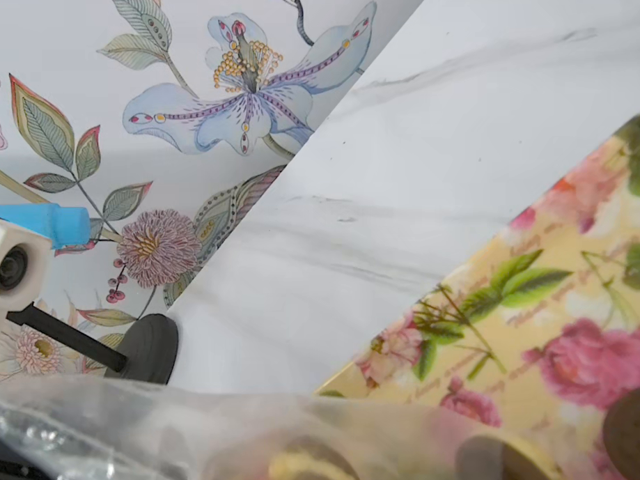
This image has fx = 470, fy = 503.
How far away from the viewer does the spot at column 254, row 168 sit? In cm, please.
47.6 cm.
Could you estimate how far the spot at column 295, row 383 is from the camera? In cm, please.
Somewhere near 26.4 cm.
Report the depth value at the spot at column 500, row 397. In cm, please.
Around 18.4 cm.
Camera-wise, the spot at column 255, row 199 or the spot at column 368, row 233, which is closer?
The spot at column 368, row 233 is closer to the camera.
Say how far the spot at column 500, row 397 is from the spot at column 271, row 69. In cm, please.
Best guess: 34.4 cm.
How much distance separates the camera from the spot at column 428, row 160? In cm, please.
I'd estimate 29.1 cm.
